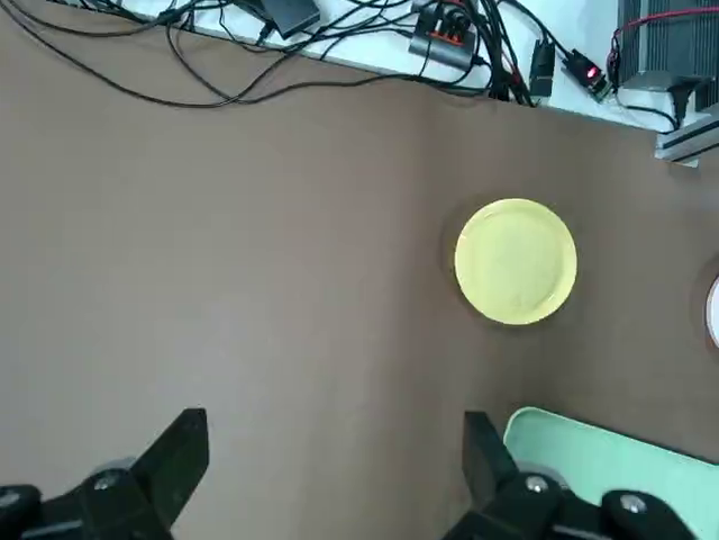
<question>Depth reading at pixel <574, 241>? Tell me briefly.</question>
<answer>Close to 667 mm.</answer>
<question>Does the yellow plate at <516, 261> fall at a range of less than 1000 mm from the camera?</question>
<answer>yes</answer>
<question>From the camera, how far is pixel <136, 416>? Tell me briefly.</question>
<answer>Somewhere near 615 mm.</answer>
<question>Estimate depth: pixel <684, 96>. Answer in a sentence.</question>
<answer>It's roughly 671 mm from the lens.</answer>
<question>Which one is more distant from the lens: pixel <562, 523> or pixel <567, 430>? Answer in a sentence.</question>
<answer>My answer is pixel <567, 430>.</answer>
